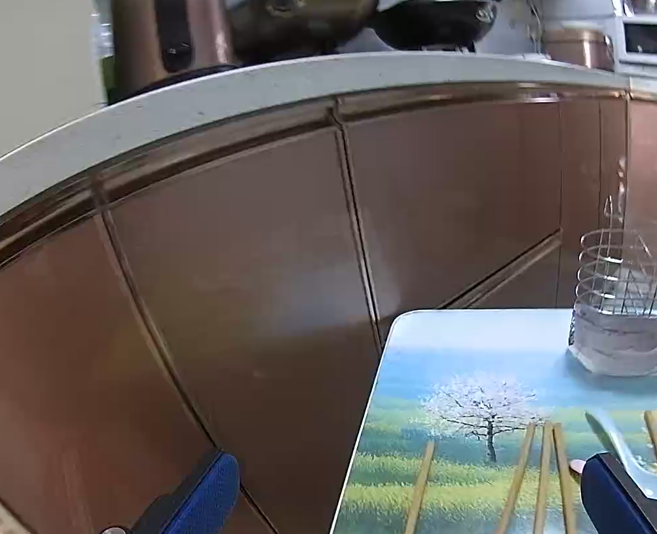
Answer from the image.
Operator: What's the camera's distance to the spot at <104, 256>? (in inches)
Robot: approx. 12.7 inches
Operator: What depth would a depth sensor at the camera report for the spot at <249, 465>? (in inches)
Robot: approx. 17.8 inches
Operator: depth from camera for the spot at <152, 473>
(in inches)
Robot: approx. 14.8 inches
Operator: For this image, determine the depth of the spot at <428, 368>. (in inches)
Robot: approx. 17.0 inches
